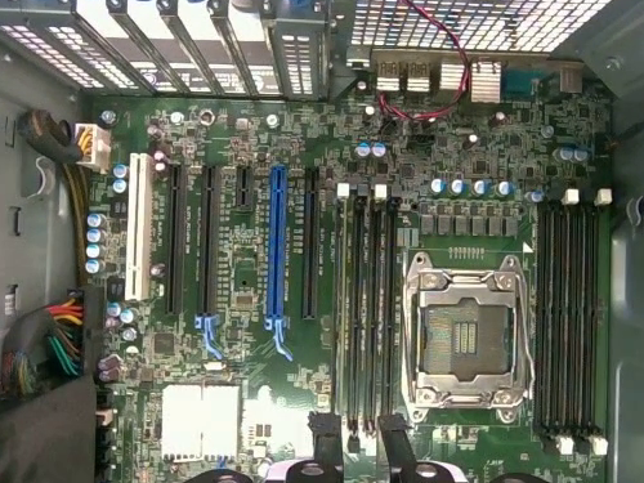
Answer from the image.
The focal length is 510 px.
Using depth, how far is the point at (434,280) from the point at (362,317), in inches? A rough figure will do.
I'd say 2 inches.

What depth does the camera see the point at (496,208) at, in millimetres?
It's about 314 millimetres away.

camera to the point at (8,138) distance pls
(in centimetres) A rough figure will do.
That's 25 centimetres.

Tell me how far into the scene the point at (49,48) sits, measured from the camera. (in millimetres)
242 millimetres or so.

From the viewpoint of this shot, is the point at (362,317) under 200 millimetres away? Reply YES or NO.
NO

